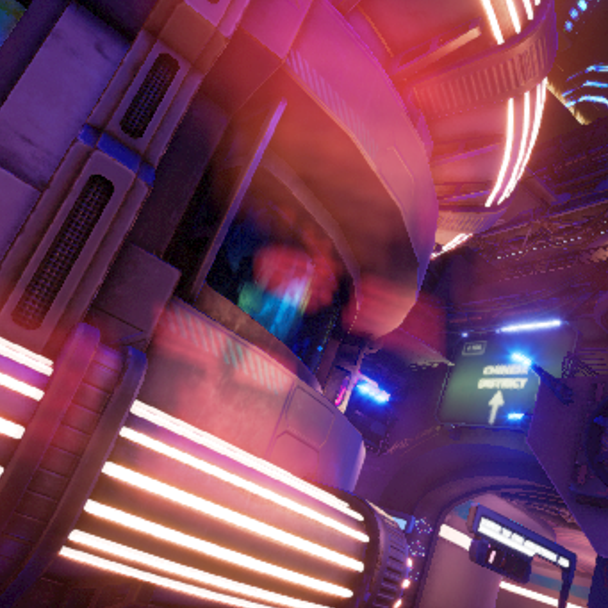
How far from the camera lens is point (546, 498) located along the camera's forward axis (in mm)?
31649

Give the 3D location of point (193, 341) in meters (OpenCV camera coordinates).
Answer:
(-0.63, 0.22, 3.19)

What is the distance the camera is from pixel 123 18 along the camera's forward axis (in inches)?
139

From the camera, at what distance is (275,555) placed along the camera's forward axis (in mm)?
2789

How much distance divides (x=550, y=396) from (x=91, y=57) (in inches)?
865

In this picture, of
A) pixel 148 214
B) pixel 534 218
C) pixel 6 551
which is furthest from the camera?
pixel 534 218

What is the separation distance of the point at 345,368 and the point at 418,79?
10.9 ft

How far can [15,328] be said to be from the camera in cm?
240

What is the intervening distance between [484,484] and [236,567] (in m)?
34.3

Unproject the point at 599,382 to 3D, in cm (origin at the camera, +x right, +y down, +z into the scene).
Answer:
(992, 270, 1963)

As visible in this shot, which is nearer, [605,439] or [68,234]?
[68,234]

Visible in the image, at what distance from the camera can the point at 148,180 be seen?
2861 millimetres

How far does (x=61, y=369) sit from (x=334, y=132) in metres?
2.67

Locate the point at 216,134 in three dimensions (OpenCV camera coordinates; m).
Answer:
(-0.60, -1.13, 3.87)

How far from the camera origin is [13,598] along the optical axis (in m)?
2.22

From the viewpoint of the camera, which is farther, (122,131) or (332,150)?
(332,150)

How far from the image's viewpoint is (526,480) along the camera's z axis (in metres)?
29.9

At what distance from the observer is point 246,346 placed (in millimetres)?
3422

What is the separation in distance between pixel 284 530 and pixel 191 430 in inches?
27.4

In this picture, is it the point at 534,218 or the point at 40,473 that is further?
the point at 534,218

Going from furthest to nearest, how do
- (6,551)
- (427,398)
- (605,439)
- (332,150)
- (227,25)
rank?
(427,398) → (605,439) → (332,150) → (227,25) → (6,551)

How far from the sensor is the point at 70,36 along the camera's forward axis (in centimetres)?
344

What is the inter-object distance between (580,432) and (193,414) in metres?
20.4
